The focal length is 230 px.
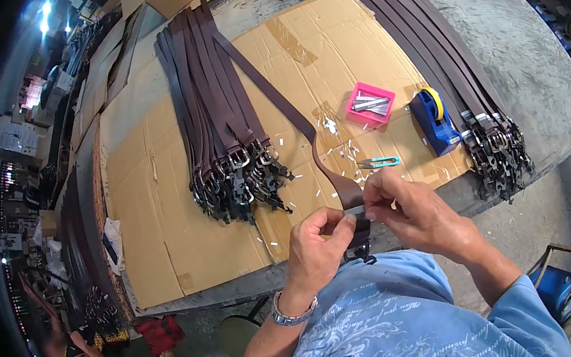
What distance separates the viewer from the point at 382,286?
303mm

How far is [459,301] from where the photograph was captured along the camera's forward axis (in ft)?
3.069

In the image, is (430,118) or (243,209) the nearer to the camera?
(430,118)

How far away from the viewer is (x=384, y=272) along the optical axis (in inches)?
13.60

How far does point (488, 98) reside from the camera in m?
0.411

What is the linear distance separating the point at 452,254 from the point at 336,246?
139 mm

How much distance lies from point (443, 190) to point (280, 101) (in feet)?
1.620

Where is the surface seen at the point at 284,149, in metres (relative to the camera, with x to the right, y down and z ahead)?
(-0.004, -0.075, 0.600)

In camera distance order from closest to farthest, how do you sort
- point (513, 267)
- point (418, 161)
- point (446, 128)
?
point (513, 267)
point (446, 128)
point (418, 161)

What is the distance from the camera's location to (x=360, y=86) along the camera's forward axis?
21.01 inches

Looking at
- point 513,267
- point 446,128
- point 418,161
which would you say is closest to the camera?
point 513,267

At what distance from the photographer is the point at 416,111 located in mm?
481

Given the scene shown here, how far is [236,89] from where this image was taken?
673mm

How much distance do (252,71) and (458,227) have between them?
0.694m

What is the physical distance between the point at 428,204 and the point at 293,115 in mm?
464

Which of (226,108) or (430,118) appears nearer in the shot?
(430,118)

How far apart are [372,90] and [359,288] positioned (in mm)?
463

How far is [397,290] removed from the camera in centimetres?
28.5

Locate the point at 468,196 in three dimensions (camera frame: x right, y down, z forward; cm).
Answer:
(44.7, 3.9, 42.9)

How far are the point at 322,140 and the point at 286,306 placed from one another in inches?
16.33

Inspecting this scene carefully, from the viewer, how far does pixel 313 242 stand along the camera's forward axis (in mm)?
265

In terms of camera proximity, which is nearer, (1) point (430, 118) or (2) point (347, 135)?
(1) point (430, 118)

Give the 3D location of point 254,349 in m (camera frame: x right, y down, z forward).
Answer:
(-0.063, 0.266, 0.286)
